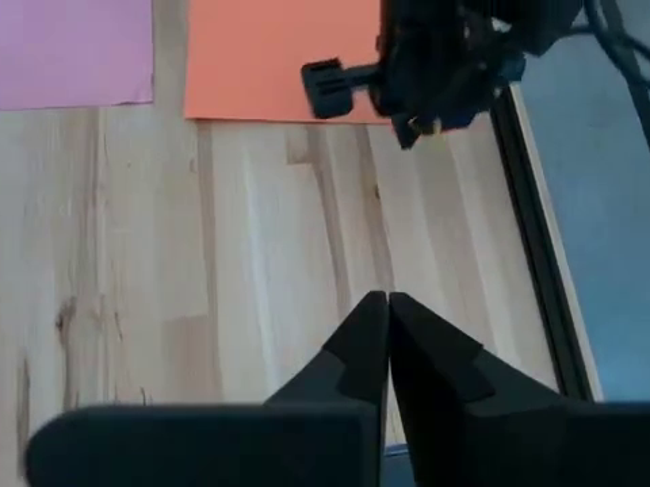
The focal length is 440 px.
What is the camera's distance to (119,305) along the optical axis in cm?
40.0

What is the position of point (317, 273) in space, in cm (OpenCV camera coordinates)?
(-0.7, 2.9, 41.9)

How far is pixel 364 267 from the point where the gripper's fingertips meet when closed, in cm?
31.6

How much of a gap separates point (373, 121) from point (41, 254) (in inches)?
13.44

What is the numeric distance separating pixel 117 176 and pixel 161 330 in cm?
15.5

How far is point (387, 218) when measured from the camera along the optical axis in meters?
0.438

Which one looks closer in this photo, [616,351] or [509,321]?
[509,321]

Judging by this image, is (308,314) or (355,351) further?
(308,314)

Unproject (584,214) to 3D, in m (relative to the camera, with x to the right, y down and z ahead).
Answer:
(0.872, -0.098, 1.427)

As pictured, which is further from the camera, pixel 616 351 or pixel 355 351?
pixel 616 351

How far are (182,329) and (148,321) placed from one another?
0.031 m

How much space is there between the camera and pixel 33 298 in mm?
396

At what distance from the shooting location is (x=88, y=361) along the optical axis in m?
0.386

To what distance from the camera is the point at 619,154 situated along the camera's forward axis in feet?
4.893

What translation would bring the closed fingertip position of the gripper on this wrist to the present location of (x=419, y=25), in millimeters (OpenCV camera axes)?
(49, -171, 193)

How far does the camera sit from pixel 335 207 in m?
0.437

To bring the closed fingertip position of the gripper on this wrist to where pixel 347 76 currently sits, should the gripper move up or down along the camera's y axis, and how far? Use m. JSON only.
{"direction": "up", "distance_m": 0.154}

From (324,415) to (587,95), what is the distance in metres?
1.868

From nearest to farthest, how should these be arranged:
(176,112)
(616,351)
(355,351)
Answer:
1. (355,351)
2. (176,112)
3. (616,351)

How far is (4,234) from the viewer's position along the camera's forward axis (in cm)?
40.9

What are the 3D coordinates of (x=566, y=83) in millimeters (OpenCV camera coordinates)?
(882, -585, 1551)

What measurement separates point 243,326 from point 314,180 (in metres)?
0.158

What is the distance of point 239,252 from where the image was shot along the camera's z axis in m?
0.419

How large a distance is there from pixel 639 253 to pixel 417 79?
4.807ft

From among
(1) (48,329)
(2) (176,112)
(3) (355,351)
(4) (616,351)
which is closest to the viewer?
(3) (355,351)

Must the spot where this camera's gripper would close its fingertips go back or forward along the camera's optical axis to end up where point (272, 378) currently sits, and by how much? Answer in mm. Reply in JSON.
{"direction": "forward", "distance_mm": 284}

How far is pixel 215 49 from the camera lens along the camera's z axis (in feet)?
1.552
